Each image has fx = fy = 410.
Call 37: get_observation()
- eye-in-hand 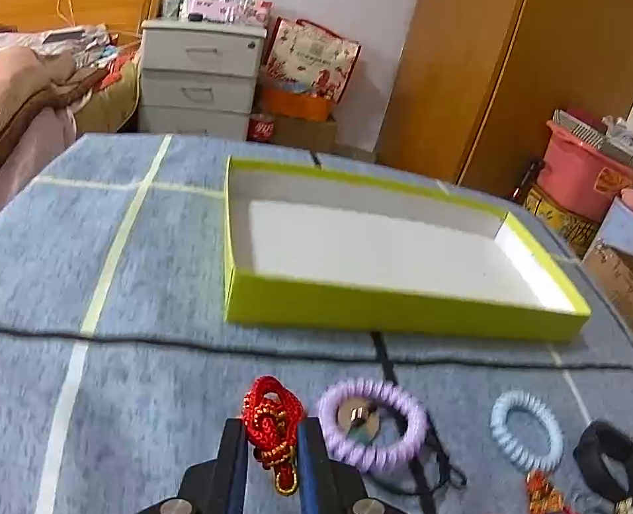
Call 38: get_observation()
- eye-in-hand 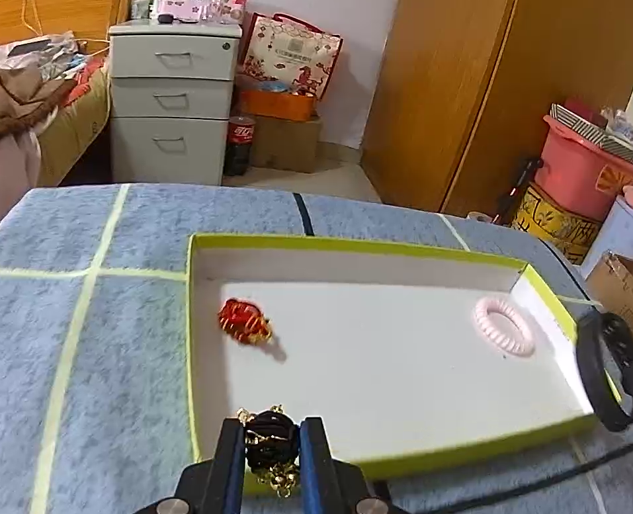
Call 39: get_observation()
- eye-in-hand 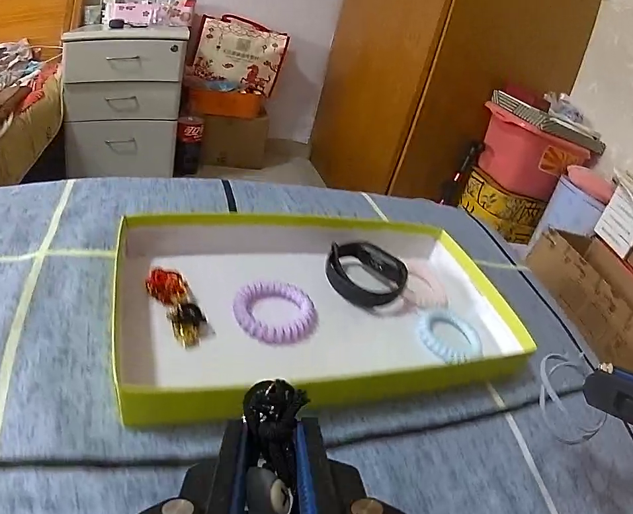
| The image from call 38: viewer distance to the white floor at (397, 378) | 225 millimeters. |
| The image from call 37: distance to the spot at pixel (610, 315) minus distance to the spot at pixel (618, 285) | -301 millimeters. |
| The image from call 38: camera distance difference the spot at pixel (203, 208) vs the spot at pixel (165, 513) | 262 millimeters. |
